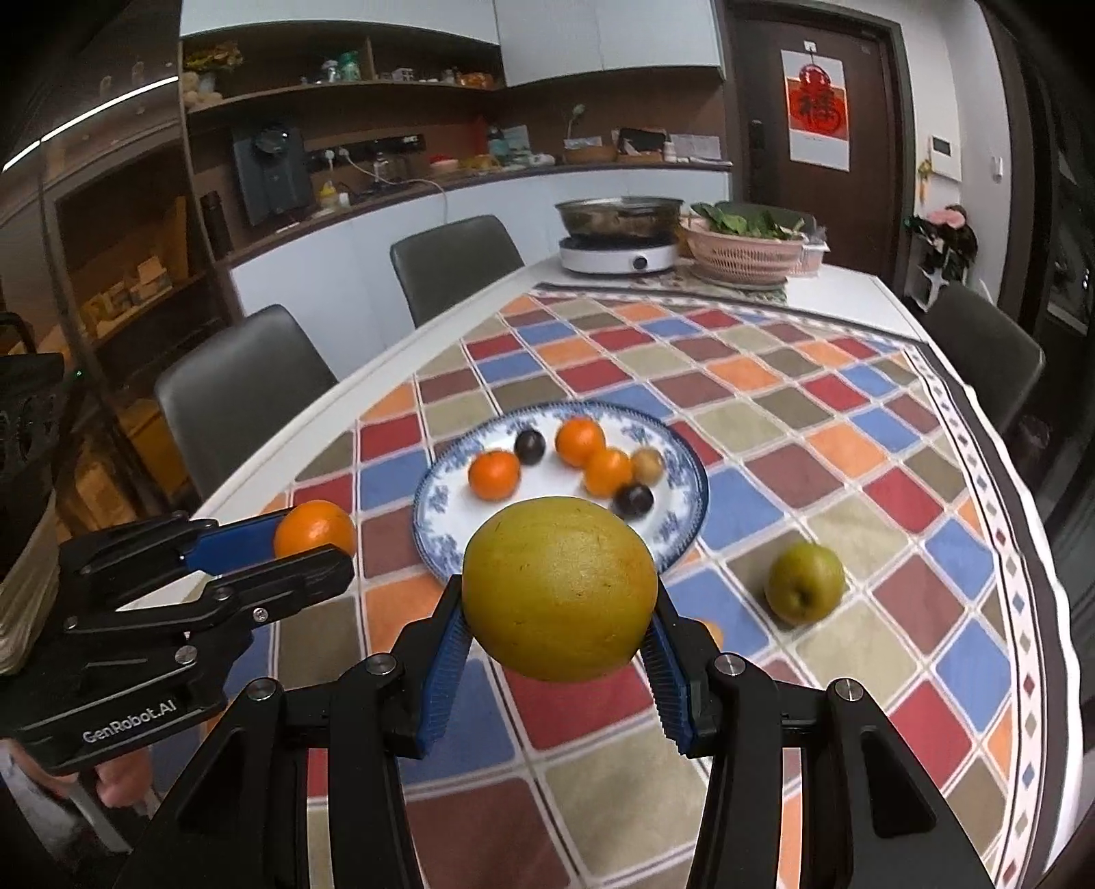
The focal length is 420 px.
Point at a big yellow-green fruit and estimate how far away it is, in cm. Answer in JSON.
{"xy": [560, 585], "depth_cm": 8.6}
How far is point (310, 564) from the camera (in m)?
0.117
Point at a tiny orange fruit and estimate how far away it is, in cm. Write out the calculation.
Location: (496, 470)
Edge pixels: (468, 475), (519, 475)
Size in the image = 519 - 468 = 51 px
Physical size: about 3.8 cm
Distance = focal length * physical size / size in the image = 420 * 3.8 / 51 = 31.3 cm
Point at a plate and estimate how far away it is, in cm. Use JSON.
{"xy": [450, 513], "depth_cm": 30.8}
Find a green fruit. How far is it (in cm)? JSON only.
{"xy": [804, 591], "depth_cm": 19.3}
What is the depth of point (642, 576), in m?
0.092
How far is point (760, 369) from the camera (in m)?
0.437
